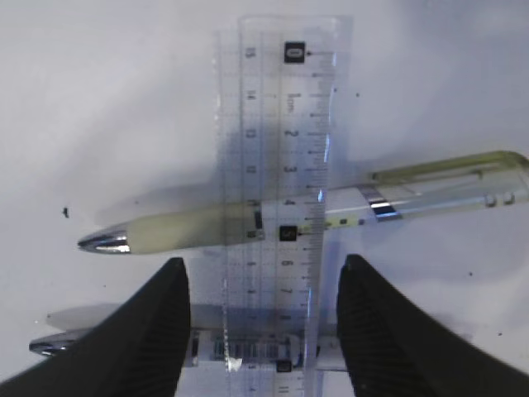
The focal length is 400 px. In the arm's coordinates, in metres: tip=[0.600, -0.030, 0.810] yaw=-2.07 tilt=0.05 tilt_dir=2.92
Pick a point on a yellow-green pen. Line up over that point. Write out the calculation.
Yellow-green pen: pixel (207, 228)
Going straight down, the gripper lands at: (261, 264)
Gap right in the image ≈ -0.016 m
Gap up in the image ≈ 0.012 m
Image right, in the arm's axes = (cos(yaw), sin(yaw)) = (cos(-2.07), sin(-2.07)) = (-0.479, -0.878)
Image up, in the arm's axes = (-sin(yaw), cos(yaw)) = (0.878, -0.479)
Move = gap right * image right + gap up * image up = -0.016 * (-0.479, -0.878) + 0.012 * (0.878, -0.479) = (0.018, 0.008) m
Target = tip + move = (0.600, -0.030) + (0.018, 0.008) = (0.618, -0.022) m
Distance to move = sqrt(0.018^2 + 0.008^2) = 0.01970 m
Lined up already (within 0.02 m)? 0.01970 < 0.02, so yes
